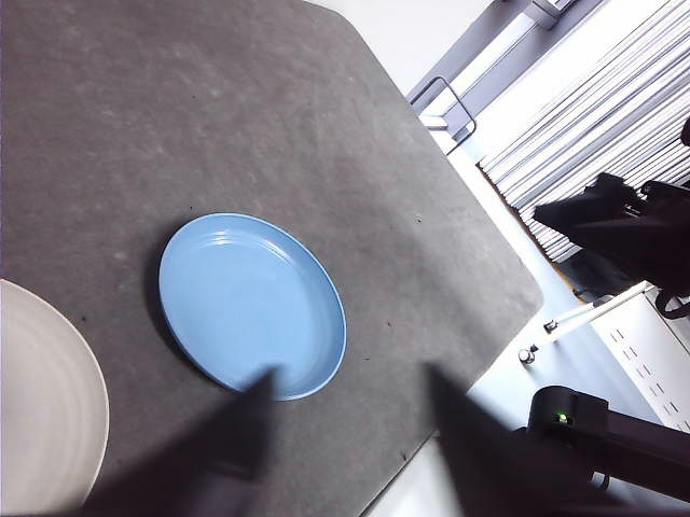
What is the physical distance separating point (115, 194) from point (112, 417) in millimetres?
208

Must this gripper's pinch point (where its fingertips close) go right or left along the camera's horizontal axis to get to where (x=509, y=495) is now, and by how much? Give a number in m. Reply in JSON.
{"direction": "right", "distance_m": 0.023}

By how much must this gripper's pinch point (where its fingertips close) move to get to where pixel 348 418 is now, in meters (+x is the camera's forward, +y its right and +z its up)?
(0.368, -0.005, -0.130)

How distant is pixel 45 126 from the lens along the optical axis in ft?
1.466

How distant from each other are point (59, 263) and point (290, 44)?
2.055 feet

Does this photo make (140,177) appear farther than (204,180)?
No

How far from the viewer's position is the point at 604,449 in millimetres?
500

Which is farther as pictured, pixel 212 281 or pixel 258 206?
pixel 258 206

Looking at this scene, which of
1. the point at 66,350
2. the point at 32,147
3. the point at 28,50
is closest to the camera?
the point at 66,350

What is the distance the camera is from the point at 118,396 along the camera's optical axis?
0.360 m

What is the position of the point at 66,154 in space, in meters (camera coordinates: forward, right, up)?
(0.445, -0.259, 0.095)

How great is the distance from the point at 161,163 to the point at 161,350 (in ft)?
0.701

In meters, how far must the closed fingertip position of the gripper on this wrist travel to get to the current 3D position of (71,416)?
0.295

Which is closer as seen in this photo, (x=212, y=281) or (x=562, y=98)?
(x=212, y=281)

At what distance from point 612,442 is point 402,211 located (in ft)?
1.460

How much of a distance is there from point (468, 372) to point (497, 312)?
18.6 cm

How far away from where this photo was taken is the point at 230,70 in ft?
2.289

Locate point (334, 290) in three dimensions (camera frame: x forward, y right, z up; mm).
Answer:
(542, -21, -35)

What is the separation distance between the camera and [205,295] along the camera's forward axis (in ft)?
1.472

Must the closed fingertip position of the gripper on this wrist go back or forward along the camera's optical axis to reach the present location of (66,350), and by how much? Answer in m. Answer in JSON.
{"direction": "forward", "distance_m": 0.228}

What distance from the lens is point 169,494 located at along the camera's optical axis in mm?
71

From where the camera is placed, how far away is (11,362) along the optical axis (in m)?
0.327

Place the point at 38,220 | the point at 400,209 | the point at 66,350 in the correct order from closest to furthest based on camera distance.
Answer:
the point at 66,350 → the point at 38,220 → the point at 400,209

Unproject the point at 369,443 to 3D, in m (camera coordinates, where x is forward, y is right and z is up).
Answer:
(0.491, 0.016, -0.185)

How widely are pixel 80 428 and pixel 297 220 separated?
34.4 cm

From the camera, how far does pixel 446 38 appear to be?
156.6 centimetres

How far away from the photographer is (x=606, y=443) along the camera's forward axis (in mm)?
496
